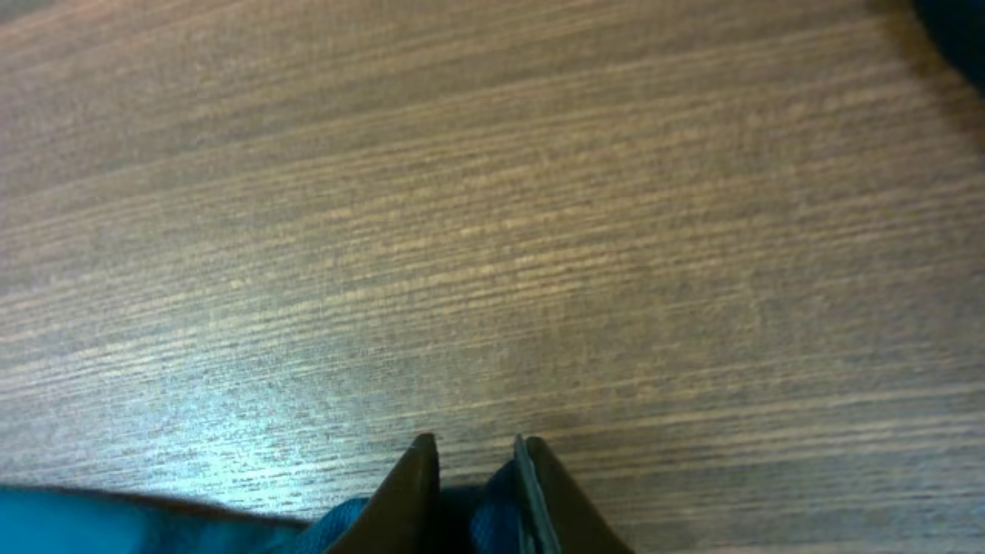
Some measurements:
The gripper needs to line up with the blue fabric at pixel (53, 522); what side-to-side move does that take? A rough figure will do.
12 cm to the left, roughly.
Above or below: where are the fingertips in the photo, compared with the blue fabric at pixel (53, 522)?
The fingertips appear above the blue fabric at pixel (53, 522) in the photo.
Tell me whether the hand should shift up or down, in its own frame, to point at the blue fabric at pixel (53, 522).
Shift down.
